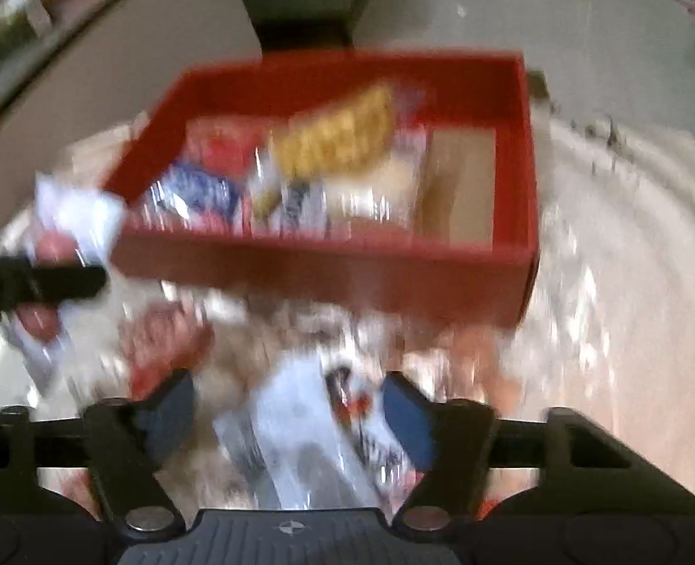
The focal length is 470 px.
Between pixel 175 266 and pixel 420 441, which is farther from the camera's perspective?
pixel 175 266

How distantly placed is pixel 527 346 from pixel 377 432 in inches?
3.76

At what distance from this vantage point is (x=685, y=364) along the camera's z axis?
21.5 cm

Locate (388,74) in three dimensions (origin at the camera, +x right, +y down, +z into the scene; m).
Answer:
(0.034, -0.156, 0.327)

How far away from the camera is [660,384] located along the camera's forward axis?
0.213m

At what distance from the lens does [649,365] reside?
0.724 ft

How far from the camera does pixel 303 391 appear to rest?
0.829 ft

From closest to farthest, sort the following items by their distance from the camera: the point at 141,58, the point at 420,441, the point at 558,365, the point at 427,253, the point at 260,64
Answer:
the point at 420,441, the point at 427,253, the point at 558,365, the point at 260,64, the point at 141,58

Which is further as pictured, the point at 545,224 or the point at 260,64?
the point at 260,64

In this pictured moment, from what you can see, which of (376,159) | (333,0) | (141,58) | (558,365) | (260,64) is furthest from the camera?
(333,0)

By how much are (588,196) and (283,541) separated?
311 mm

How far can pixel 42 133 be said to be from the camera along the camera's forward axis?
0.395 meters

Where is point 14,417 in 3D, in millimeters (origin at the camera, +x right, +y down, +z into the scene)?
(-64, 27, 71)

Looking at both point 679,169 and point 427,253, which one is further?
point 679,169

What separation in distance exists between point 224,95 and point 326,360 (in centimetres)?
25.3

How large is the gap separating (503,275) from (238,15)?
2.364ft

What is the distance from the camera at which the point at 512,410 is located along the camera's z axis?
22.7 cm

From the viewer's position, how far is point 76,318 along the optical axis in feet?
1.031

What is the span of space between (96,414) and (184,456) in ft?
0.597

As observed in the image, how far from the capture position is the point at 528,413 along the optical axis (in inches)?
8.83

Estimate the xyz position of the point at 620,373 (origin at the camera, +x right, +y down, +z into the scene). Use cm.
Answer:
(15.3, 5.0, 22.3)

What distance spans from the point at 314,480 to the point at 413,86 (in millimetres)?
279

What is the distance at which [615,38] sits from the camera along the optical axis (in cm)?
83.1
